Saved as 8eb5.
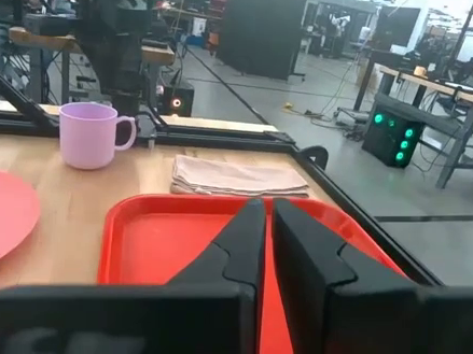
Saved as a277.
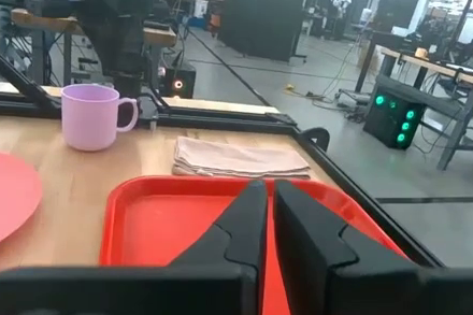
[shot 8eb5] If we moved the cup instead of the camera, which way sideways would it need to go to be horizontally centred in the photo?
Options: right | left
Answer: right
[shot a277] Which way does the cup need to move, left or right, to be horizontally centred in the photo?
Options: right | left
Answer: right
